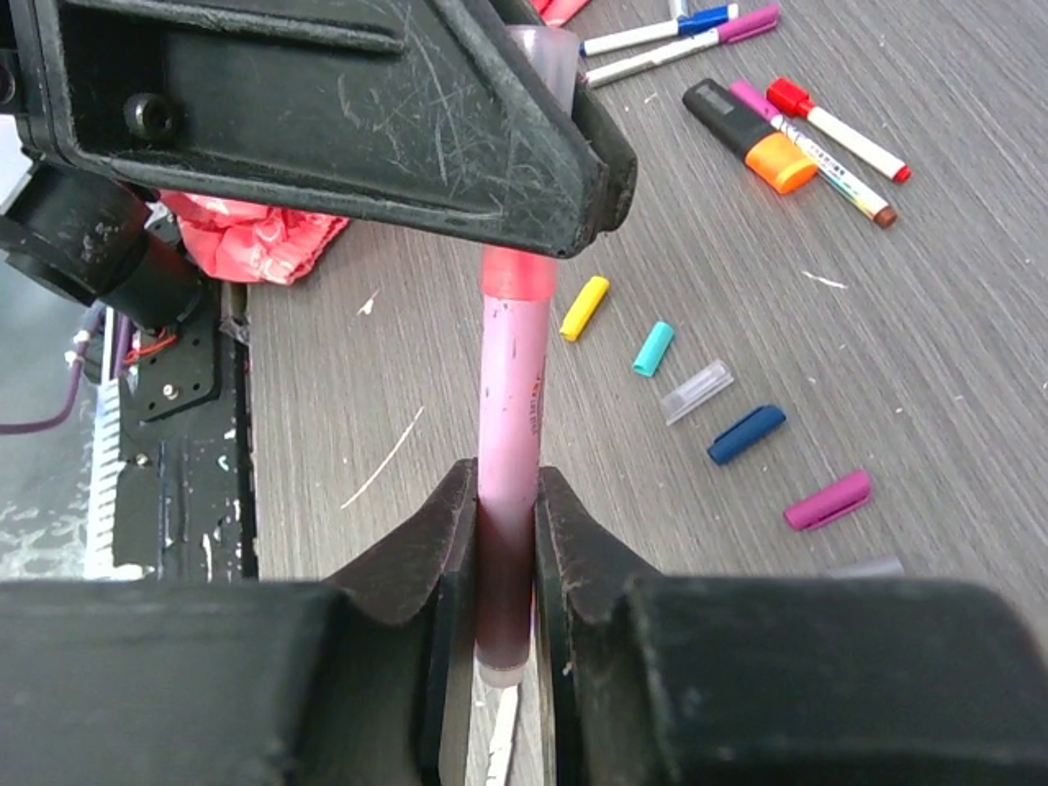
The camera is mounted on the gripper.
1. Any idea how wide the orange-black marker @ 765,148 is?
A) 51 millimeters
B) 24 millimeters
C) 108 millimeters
B
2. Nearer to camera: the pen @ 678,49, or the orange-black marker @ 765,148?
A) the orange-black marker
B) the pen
A
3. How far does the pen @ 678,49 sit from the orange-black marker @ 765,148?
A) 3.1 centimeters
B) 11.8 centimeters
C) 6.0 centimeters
B
